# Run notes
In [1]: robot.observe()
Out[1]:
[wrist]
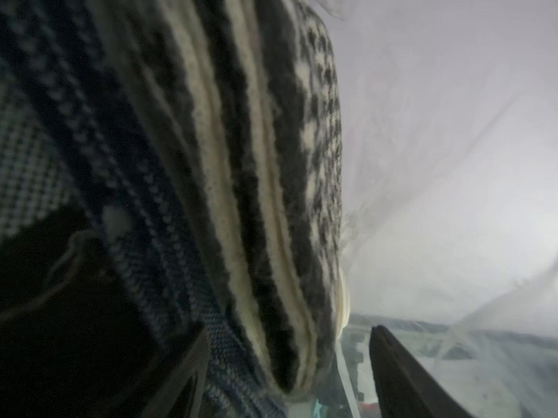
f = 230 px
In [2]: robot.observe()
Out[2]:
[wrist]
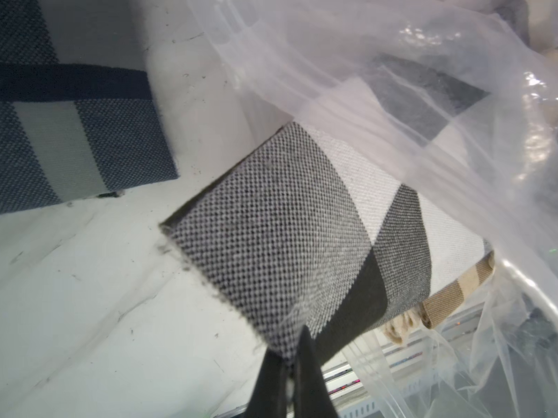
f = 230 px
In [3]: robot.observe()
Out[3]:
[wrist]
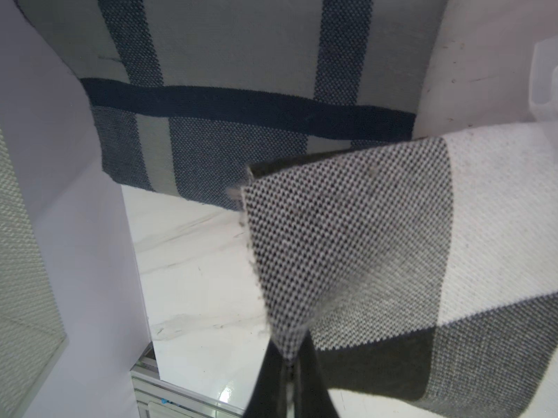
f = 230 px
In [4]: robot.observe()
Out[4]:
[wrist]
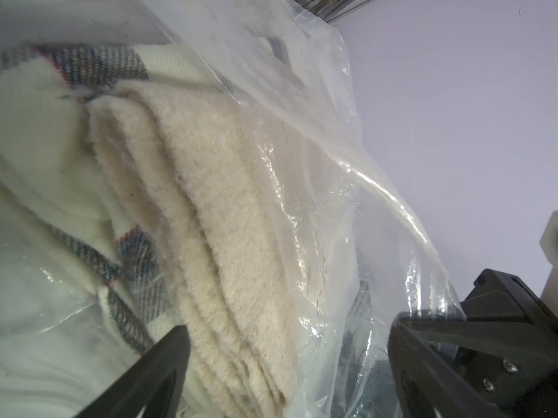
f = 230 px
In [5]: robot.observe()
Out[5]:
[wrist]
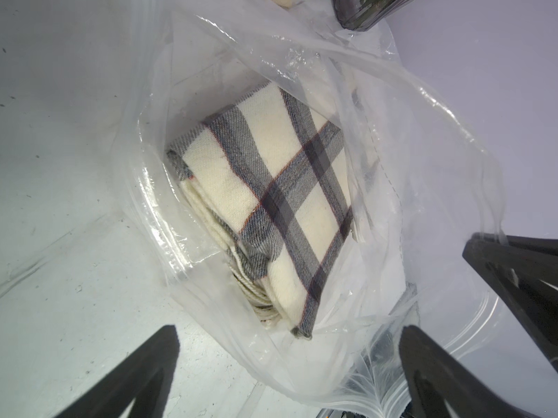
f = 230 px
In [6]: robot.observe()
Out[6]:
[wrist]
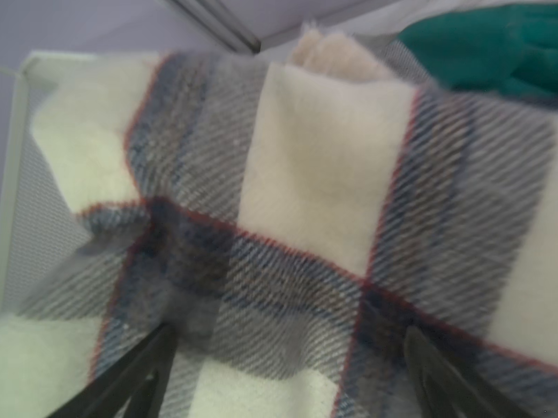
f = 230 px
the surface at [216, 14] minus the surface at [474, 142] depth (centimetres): 25.0
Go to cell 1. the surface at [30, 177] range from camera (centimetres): 6.0
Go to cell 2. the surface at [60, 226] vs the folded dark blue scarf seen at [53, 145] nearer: folded dark blue scarf seen at [53, 145]
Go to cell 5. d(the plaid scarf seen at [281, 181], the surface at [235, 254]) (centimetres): 9.4
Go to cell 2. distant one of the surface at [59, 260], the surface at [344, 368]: surface at [344, 368]
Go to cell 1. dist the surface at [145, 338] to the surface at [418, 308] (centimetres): 76.0
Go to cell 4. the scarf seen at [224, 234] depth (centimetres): 15.5
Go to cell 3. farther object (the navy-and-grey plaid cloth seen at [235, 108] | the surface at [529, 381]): navy-and-grey plaid cloth seen at [235, 108]
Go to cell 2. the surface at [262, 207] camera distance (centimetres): 9.5
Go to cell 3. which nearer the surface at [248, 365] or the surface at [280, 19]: surface at [280, 19]
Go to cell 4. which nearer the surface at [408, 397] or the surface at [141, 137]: surface at [408, 397]
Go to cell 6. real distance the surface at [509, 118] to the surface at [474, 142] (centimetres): 1.4
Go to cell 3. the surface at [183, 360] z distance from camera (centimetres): 38.3
